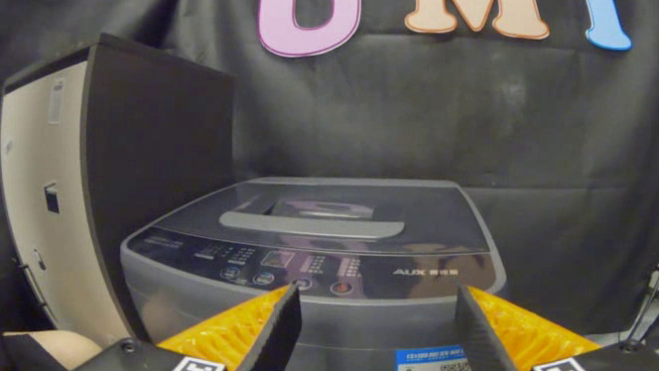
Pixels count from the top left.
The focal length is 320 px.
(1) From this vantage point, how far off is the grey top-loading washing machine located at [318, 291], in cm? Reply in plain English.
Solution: The distance from the camera to the grey top-loading washing machine located at [318, 291] is 22.2 centimetres.
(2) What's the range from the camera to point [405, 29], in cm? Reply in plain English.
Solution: From the lens, point [405, 29] is about 60.3 centimetres away.
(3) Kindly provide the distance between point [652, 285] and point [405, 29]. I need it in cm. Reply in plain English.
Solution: Going straight from point [652, 285] to point [405, 29] covers 113.9 centimetres.
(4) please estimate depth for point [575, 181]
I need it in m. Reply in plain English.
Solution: Looking through the camera, point [575, 181] is about 0.582 metres away.
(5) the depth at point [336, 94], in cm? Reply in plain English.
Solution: Relative to the camera, point [336, 94] sits at a depth of 68.4 centimetres.
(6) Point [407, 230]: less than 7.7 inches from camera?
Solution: Nope.
